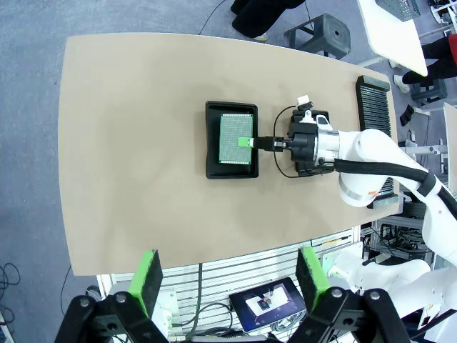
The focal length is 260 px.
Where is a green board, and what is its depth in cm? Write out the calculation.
Position in the image: (237, 125)
Edges: (235, 163), (237, 114)
Apparent size = √((237 - 235)² + (163 - 114)²) = 49 px
Real size ≈ 12.0 cm
Distance from the camera = focal length × real size / apparent size = 260 × 12.0 / 49 = 63.7 cm
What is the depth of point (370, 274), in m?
0.81
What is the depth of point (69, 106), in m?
0.51
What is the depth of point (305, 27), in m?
1.62
